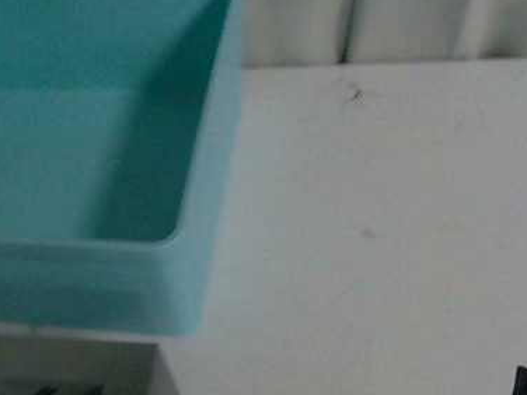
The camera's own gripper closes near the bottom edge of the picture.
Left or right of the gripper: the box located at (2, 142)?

Left

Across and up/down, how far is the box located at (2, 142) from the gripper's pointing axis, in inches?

Left: 7.1 inches and down: 2.6 inches

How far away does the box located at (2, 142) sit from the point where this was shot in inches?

17.3 inches

